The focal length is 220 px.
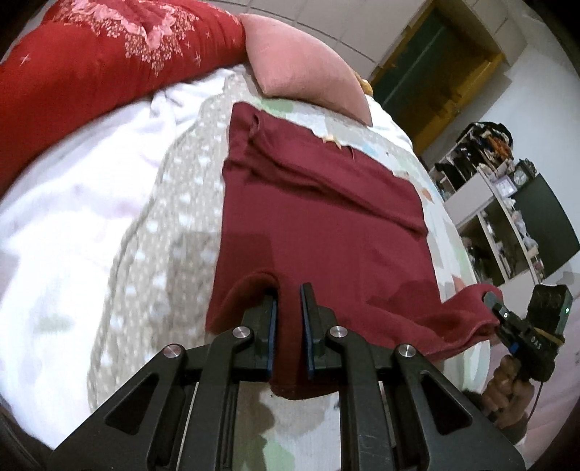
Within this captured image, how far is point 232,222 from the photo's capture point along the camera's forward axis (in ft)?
0.71

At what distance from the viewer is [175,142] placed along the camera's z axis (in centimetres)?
24.2

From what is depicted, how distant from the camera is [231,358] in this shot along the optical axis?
0.06 meters

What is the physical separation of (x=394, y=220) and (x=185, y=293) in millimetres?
325

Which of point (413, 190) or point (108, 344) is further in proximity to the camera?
point (413, 190)

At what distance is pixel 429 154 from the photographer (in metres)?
2.11

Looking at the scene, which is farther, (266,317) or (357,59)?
(357,59)

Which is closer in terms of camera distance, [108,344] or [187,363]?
[187,363]

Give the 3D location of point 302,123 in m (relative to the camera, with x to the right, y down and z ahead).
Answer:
(0.034, -0.240, 0.428)

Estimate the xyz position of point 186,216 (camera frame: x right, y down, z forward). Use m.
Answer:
(-0.100, -0.020, 0.206)

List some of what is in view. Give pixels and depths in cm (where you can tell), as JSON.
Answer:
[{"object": "dark red garment", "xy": [326, 221], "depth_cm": 27.8}, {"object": "pink pillow", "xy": [308, 62], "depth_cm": 39.9}, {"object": "red floral cushion", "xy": [109, 51]}, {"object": "patterned bed cover", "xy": [174, 232], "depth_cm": 19.0}]

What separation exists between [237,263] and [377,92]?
3.27 metres

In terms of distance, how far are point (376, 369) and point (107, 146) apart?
34.6 cm

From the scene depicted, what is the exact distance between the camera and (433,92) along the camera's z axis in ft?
6.34

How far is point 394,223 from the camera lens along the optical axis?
0.34m

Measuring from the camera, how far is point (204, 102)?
321 mm

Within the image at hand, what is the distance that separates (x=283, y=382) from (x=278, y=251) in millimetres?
155

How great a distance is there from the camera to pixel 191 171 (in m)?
0.24
